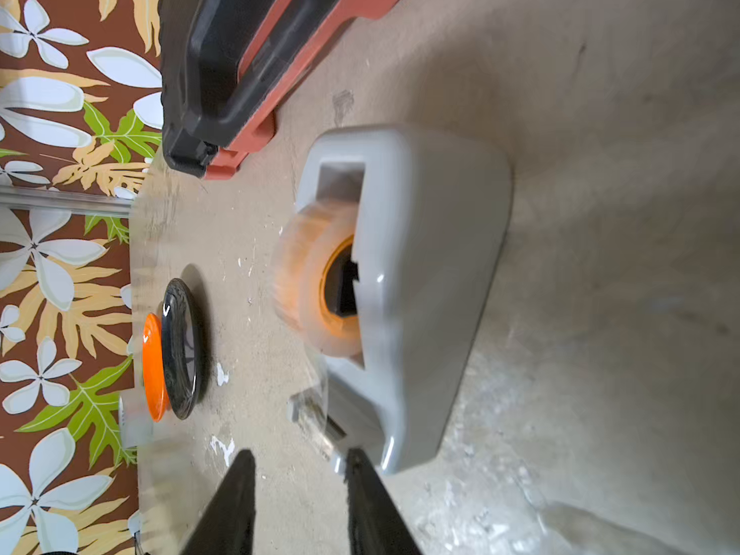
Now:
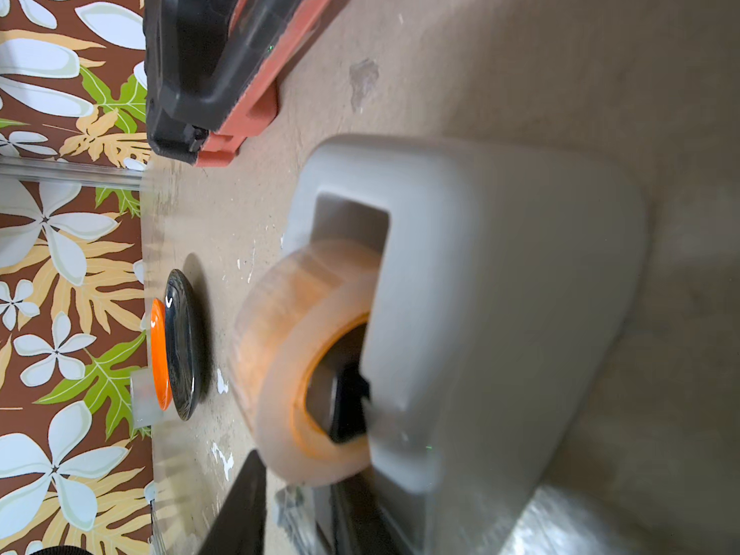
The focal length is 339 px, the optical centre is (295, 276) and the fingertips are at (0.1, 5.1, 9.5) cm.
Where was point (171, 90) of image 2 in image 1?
[194, 113]
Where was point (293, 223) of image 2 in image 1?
[303, 190]
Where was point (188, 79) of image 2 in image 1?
[207, 105]
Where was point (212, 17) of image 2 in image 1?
[225, 61]
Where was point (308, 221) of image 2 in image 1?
[314, 185]
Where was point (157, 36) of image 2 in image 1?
[181, 73]
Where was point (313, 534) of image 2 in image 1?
[323, 431]
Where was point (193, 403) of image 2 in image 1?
[192, 400]
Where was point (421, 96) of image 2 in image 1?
[383, 113]
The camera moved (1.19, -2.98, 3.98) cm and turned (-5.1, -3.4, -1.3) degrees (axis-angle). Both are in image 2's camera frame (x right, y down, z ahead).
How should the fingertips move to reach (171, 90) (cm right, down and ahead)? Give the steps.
In image 1: (194, 113)
Lens distortion: small
With the camera's turn undone = (194, 113) rotated by (5.1, 3.4, 1.3) degrees = (215, 75)
Disparity in x = 215 - 171 = 44 px
Pixels from centre = 215 - 295 = -80 px
Depth = (focal length · move right - pixels from centre · move ahead) / disparity = (339 · 1.19 - (-80) · 3.98) / 44 = (403.41 - (-318.4)) / 44 = 721.81 / 44 = 16.4 cm
Right of the camera ≈ -6.0 cm
Down from the camera ≈ -8.4 cm
From the fingertips = (right, down, depth) - fingertips = (-6.0, -8.4, 16.4) - (0.1, 5.1, 9.5) = (-6.1, -13.5, 6.9) cm
Is that point where the fingertips would close? no
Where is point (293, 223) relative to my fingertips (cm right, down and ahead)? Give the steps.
In image 1: (303, 190)
Lens distortion: small, but non-square pixels can throw off triangulation
Depth ≈ 8.1 cm
Right of the camera = (x - centre x) · depth / focal length = (293 - 295) · 8.1 / 339 = 0.0 cm
Down from the camera = (y - centre y) · depth / focal length = (223 - 276) · 8.1 / 339 = -1.3 cm
From the fingertips = (right, down, depth) - fingertips = (0.0, -1.3, 8.1) - (0.1, 5.1, 9.5) = (-0.1, -6.4, -1.4) cm
Is that point where the fingertips would close? no
